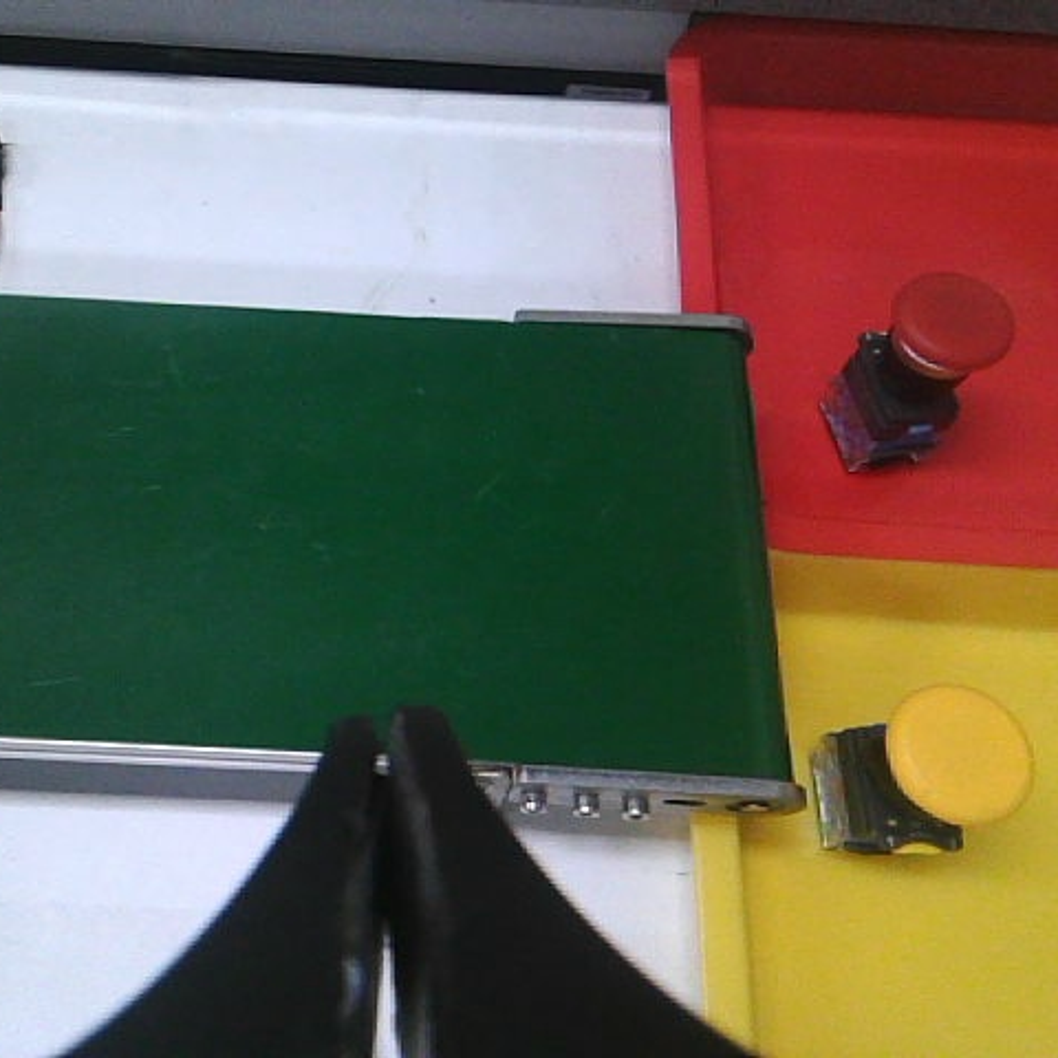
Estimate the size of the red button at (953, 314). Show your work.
True size ≈ 3.6 cm
Opposite edges: (953, 274), (953, 378)
Size in pixels = 378 - 274 = 104 px
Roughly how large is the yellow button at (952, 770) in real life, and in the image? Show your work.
True size ≈ 3.6 cm
Opposite edges: (932, 811), (989, 697)
Size in pixels = sqrt((989 - 932)^2 + (811 - 697)^2) = 127 px
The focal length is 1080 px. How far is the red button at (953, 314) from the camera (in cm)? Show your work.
Distance = focal length * true size / size in pixels = 1080 * 3.6 / 104 = 37.4 cm
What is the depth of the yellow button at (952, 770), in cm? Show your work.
Distance = focal length * true size / size in pixels = 1080 * 3.6 / 127 = 30.6 cm
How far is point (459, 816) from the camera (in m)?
0.090
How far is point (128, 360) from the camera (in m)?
0.354
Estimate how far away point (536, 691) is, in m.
0.308
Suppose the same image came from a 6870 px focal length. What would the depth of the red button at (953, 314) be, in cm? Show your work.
Distance = focal length * true size / size in pixels = 6870 * 3.6 / 104 = 237.8 cm
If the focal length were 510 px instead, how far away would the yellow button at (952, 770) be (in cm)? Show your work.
Distance = focal length * true size / size in pixels = 510 * 3.6 / 127 = 14.5 cm
